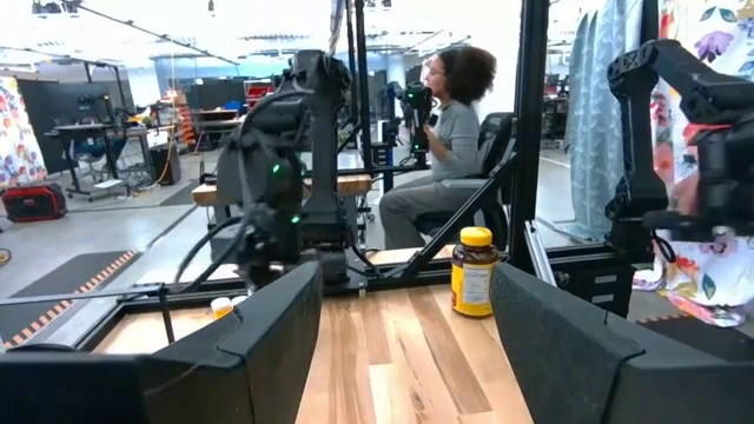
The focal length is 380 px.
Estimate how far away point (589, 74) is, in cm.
264.7
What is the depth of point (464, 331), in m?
0.57
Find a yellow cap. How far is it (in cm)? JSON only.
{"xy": [475, 234], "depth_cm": 58.6}
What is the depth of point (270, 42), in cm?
474.0
